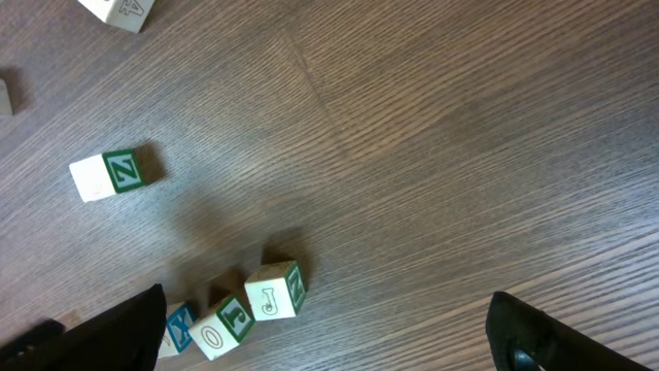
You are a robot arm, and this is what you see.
Is the green-lettered cube seen at 106,174 on the gripper's right or left side?
left
Along the approach axis only, how far from the fingertips to the green-lettered cube seen at 106,174?
136 millimetres
